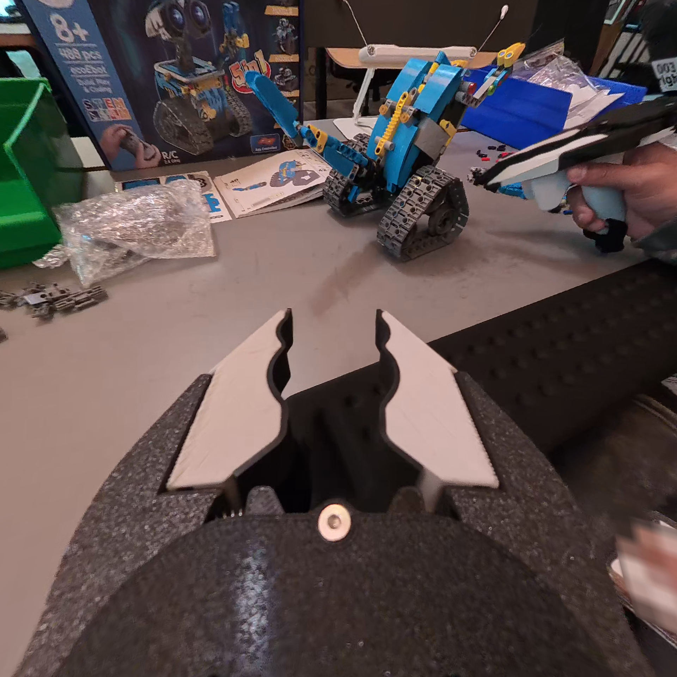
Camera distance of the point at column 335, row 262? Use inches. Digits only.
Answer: 12.6
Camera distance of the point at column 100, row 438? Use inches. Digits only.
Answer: 7.3
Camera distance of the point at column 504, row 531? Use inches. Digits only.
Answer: 2.1
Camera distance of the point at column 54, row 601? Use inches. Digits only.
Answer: 1.8
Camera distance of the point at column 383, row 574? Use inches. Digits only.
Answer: 1.8
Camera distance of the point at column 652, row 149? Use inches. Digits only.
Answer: 10.8
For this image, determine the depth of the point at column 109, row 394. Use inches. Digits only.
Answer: 8.1
